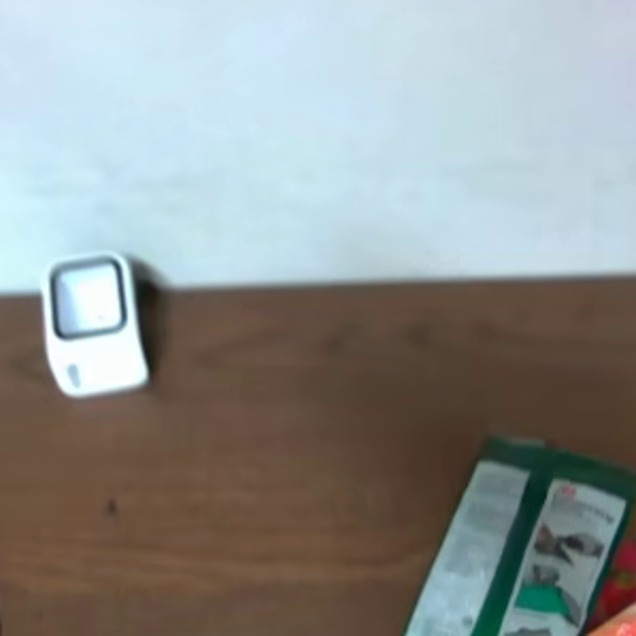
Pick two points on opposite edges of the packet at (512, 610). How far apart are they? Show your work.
Real size: about 11.9 cm
Opposite edges: (425, 584), (578, 631)
Size in the image = sqrt((578 - 425)^2 + (631 - 584)^2) = 160 px
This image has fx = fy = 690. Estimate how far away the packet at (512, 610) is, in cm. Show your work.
Distance = focal length * real size / size in the image = 690 * 11.9 / 160 = 51.3 cm
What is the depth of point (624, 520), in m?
0.565
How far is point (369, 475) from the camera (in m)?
0.641
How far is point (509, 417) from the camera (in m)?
0.676
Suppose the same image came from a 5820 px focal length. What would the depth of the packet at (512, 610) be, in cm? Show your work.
Distance = focal length * real size / size in the image = 5820 * 11.9 / 160 = 432.9 cm
